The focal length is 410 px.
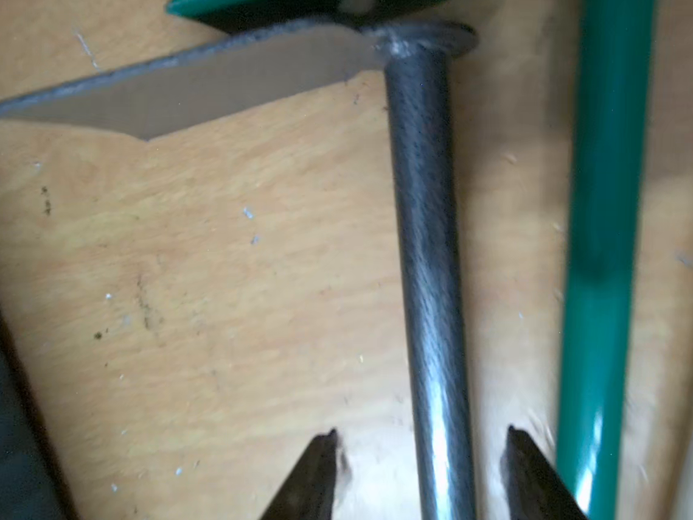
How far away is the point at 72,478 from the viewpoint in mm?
268

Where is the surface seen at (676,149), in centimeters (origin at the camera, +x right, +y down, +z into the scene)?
(11.0, -3.4, 11.9)

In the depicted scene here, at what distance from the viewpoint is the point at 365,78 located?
0.156 m

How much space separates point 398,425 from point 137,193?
15.8cm

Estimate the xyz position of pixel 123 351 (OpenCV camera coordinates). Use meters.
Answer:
(-0.111, 0.042, 0.234)

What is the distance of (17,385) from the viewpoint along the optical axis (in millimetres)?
271

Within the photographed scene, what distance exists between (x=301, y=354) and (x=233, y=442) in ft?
0.199

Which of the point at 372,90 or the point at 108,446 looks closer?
the point at 372,90

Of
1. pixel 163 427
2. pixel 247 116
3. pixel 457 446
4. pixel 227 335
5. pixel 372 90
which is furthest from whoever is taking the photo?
pixel 163 427

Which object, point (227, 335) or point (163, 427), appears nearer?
point (227, 335)

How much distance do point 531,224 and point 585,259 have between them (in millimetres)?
28

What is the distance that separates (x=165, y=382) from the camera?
0.745 feet

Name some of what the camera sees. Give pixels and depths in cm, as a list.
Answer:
- green hoe (605, 176): 10.9 cm
- grey-shaft hoe (424, 240): 12.5 cm

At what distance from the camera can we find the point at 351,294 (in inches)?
6.95

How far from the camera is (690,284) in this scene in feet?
0.409

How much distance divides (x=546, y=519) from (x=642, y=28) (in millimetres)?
117

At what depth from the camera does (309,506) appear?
0.264 feet

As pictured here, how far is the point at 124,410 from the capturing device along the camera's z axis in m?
0.242
